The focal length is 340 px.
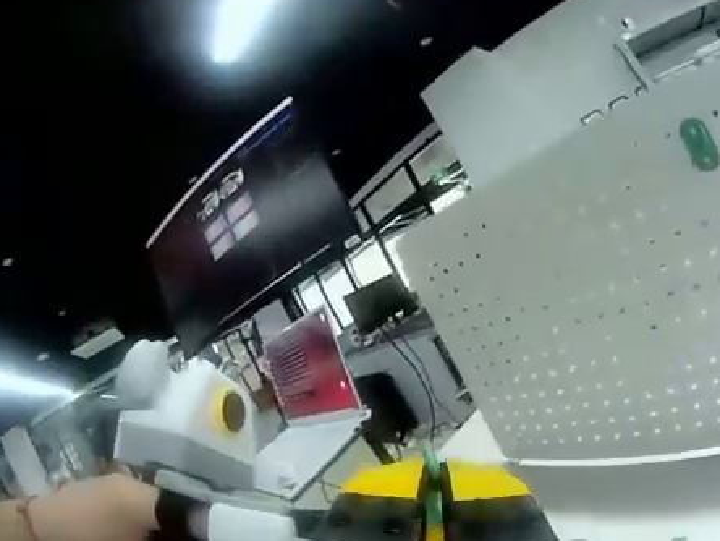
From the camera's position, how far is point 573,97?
203.2 centimetres

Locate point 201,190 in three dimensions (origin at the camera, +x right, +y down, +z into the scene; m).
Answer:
(-0.395, -0.198, 0.764)

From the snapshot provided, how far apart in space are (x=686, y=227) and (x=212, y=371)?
0.350 metres

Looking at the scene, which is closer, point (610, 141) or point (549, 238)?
point (610, 141)

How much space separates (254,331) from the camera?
4168 millimetres

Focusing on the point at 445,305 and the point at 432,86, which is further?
the point at 432,86

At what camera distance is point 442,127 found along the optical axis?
2.883 metres

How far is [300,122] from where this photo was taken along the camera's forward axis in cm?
64.9

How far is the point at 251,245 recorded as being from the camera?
0.711 meters

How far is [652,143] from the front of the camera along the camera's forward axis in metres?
0.184

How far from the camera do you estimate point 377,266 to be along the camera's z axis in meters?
5.286

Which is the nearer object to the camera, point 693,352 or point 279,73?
point 693,352

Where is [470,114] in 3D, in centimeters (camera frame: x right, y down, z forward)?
(89.4, -138.7, 266.5)

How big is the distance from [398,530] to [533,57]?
306.9 centimetres

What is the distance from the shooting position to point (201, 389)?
15.4cm

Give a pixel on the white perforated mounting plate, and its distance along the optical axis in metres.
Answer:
(669, 290), 0.204 metres

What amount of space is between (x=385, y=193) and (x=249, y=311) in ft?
13.834

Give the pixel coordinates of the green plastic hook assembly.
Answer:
(429,502)

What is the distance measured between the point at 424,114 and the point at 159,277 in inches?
131.27
